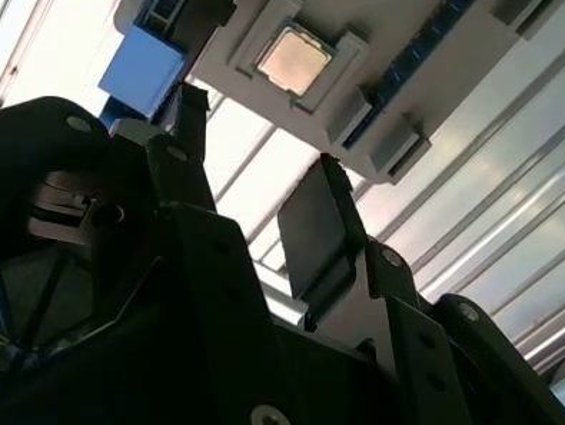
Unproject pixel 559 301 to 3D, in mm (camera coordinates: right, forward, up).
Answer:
(215, 472, -68)

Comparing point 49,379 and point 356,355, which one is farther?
point 356,355

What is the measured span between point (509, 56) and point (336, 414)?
0.325 meters

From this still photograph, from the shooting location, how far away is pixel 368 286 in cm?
11.5

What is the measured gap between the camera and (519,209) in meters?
0.421

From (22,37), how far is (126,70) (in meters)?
0.194

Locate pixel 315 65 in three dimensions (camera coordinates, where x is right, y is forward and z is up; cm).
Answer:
(1.9, 33.0, 8.6)

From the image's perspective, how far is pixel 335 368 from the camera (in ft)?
0.306

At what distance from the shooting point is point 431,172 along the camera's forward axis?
400mm

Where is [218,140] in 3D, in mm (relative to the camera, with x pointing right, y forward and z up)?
(-44, 378, 48)

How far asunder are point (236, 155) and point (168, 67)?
7.95 inches

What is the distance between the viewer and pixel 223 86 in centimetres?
34.6

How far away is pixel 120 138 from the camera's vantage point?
114mm

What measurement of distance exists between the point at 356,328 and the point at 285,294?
347mm

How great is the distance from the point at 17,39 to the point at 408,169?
0.256 metres

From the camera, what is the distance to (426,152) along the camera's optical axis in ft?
1.284

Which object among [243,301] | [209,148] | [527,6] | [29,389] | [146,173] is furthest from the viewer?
[209,148]

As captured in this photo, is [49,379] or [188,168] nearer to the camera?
[49,379]

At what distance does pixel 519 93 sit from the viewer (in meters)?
0.370

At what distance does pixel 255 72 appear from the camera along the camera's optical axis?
1.095 ft

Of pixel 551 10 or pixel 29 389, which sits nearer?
pixel 29 389

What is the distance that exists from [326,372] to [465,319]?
1.77 inches

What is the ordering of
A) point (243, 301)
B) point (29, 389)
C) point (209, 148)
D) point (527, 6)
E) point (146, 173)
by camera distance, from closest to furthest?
point (29, 389)
point (243, 301)
point (146, 173)
point (527, 6)
point (209, 148)
